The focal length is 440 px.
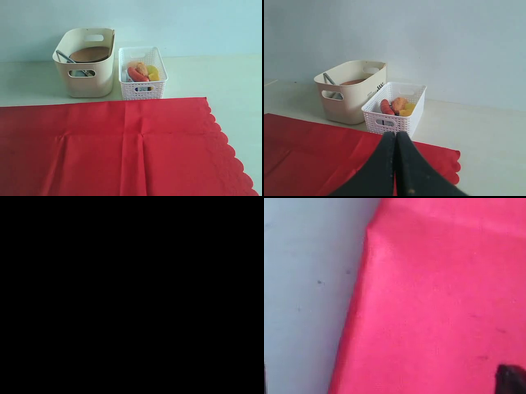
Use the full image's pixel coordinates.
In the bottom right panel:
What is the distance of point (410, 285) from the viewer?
182 mm

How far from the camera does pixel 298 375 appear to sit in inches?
6.94

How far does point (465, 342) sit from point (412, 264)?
46 millimetres

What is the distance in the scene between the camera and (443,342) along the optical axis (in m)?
0.195

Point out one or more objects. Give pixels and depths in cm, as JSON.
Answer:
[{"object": "red cloth", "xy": [498, 261], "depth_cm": 19.4}]

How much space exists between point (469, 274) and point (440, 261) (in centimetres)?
1.5

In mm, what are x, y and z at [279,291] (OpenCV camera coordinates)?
(-44, -2, 164)

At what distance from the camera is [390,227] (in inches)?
6.78

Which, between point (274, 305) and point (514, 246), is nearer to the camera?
point (274, 305)

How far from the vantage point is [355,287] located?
174 mm

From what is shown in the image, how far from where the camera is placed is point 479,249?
0.189m

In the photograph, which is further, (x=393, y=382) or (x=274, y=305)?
(x=393, y=382)

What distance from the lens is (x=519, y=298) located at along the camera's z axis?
203 mm

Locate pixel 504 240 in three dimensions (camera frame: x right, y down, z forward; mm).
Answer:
(47, -24, 192)

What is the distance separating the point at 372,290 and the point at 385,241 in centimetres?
2.1

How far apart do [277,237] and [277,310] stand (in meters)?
0.028

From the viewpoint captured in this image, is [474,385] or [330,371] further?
[474,385]

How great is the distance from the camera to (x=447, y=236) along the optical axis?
18.2cm
